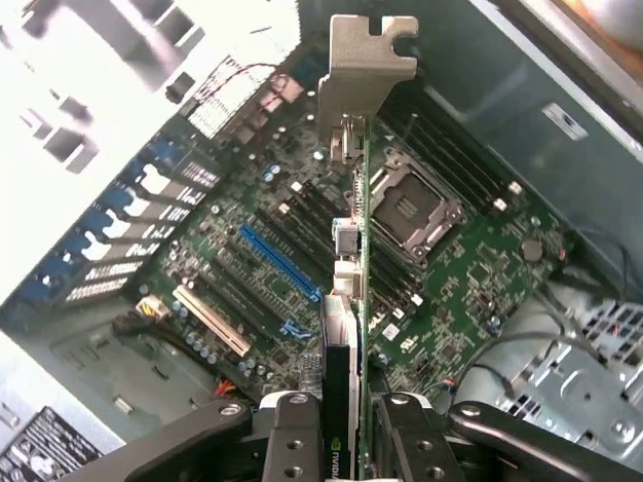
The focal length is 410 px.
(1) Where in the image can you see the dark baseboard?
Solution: not in the image
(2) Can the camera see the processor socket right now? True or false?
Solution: true
